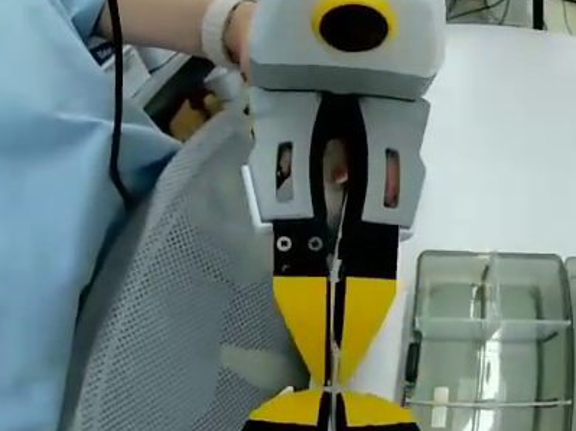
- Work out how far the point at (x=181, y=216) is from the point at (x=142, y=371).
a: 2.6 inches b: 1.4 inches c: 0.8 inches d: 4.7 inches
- d: 4.7 inches
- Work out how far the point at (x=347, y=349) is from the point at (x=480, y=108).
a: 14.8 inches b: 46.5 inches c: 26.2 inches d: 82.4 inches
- a: 14.8 inches
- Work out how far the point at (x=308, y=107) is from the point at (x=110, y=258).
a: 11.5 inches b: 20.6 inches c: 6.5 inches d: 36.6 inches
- c: 6.5 inches
